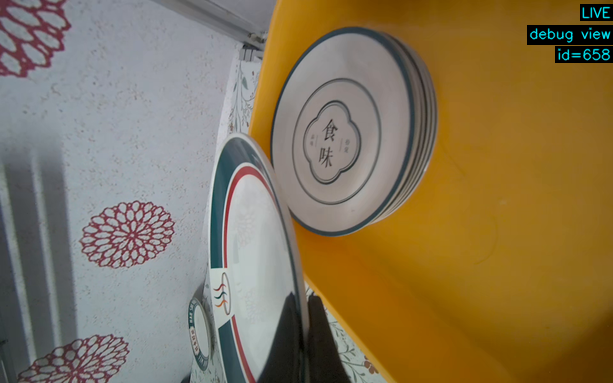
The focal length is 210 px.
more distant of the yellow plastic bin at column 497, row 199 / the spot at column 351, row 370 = spot at column 351, row 370
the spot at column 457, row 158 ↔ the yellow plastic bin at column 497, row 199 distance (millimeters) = 38
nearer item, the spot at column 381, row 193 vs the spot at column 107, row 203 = spot at column 381, row 193
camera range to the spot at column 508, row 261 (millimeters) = 149
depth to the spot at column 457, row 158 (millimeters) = 169
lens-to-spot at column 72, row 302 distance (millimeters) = 473
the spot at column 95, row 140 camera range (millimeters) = 394
